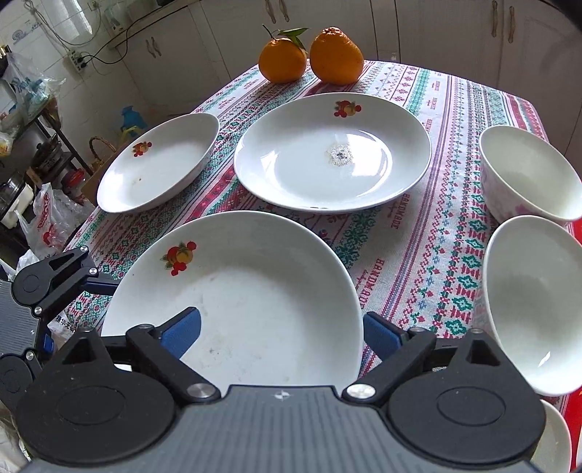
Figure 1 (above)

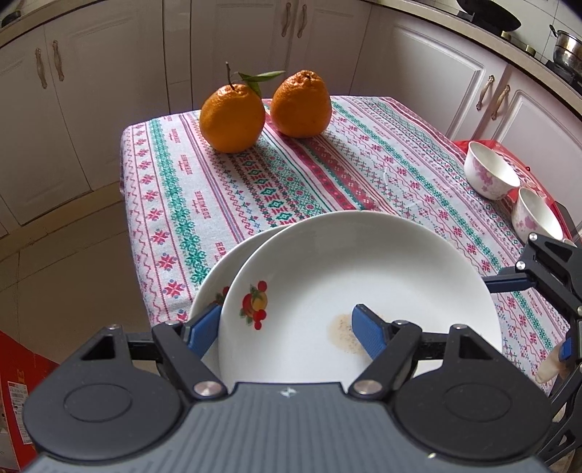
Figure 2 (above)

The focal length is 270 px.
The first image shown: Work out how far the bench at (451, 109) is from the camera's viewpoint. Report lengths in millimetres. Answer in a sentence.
It's 271 millimetres away.
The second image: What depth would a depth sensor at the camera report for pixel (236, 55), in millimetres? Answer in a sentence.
It's 762 millimetres away.
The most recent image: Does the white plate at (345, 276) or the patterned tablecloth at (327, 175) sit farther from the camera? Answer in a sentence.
My answer is the patterned tablecloth.
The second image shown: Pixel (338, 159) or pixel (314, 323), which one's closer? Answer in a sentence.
Pixel (314, 323) is the nearer one.
